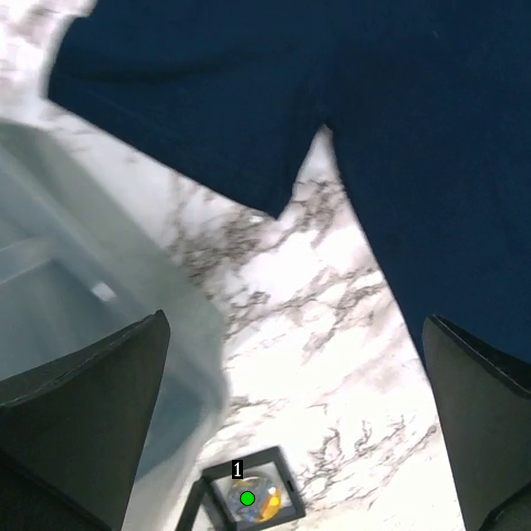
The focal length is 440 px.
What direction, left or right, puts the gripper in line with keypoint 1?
left
